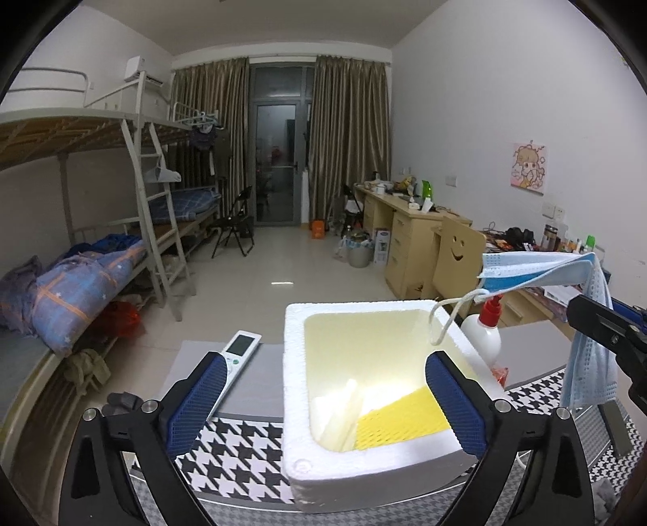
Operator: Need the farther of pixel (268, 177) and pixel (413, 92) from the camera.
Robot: The farther one is pixel (268, 177).
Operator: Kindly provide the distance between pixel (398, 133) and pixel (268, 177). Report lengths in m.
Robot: Best guess: 2.02 metres.
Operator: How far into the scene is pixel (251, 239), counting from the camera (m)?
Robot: Maybe 3.09 metres.
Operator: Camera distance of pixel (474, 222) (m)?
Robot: Approximately 1.68 metres.
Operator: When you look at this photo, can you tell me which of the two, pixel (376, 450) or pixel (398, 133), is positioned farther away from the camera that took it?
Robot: Pixel (398, 133), it's more distant.
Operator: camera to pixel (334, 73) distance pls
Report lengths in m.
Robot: Roughly 2.65 metres.
